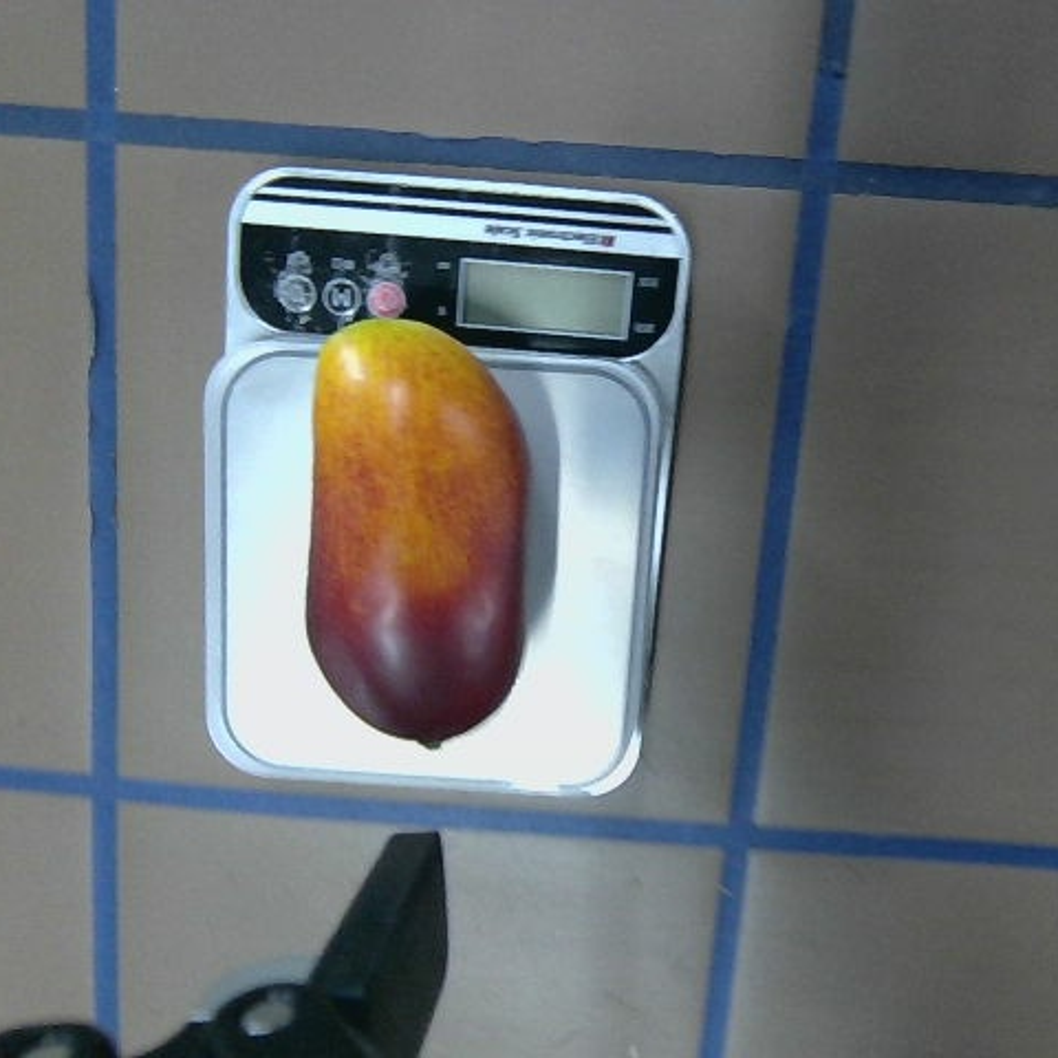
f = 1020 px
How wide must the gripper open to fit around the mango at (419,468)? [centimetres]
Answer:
Approx. 5.7 centimetres.
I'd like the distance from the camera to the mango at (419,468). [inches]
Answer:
Approx. 10.6 inches.
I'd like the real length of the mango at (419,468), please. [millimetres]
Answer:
Approx. 114 millimetres.
